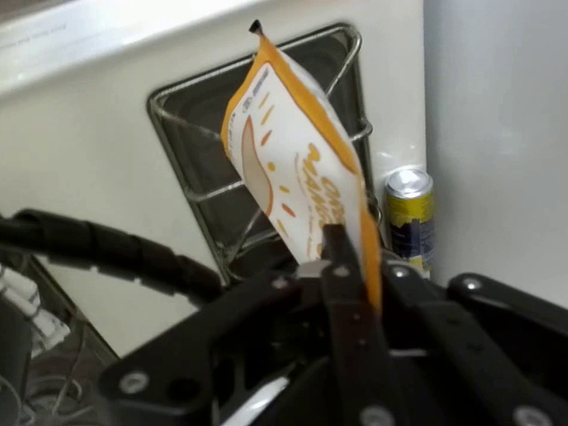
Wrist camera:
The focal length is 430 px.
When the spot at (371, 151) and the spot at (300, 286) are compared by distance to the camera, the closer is the spot at (300, 286).
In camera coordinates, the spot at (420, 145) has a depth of 56.3 cm.
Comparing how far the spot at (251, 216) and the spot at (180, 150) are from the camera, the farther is the spot at (251, 216).
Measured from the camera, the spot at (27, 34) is 40.3 cm away.
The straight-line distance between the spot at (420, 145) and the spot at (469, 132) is 6.3 cm.
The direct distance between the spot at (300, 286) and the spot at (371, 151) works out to 44.1 cm.
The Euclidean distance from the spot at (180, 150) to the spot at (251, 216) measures 12.3 cm.
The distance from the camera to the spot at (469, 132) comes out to 56.3 cm.
